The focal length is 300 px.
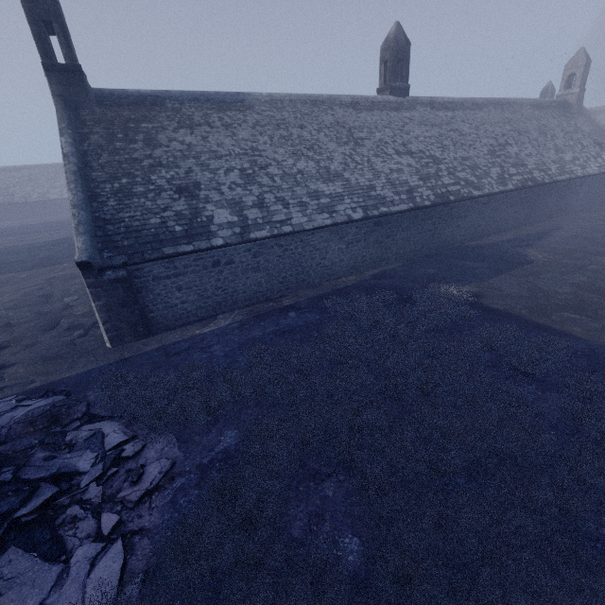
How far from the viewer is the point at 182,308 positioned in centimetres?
1200

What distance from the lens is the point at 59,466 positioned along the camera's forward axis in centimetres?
604

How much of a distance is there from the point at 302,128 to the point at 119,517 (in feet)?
57.5

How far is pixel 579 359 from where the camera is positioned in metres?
8.34

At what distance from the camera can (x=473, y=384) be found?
24.1 feet

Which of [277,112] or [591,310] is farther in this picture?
[277,112]

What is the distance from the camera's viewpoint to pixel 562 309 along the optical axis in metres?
10.9

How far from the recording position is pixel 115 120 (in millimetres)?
12883

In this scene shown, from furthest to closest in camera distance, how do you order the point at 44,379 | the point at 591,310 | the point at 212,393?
the point at 591,310
the point at 44,379
the point at 212,393

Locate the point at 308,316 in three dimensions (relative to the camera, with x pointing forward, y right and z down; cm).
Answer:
(1195, 24, 54)

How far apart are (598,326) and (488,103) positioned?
23.4m

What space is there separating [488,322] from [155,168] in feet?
46.0

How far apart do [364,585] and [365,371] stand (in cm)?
440

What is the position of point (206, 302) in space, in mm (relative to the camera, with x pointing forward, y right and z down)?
(12383, -3928, -19)

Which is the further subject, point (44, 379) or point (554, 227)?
point (554, 227)

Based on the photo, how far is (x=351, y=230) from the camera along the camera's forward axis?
14.7 metres

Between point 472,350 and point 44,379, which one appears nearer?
point 472,350

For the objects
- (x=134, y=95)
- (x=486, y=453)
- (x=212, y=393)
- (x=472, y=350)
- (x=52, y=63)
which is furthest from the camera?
(x=134, y=95)

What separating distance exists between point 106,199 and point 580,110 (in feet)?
138

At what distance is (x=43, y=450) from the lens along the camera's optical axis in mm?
6523

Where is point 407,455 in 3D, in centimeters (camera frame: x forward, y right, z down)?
(584, 203, 295)

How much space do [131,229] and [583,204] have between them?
3356 cm

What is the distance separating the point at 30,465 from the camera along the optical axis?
6.00m
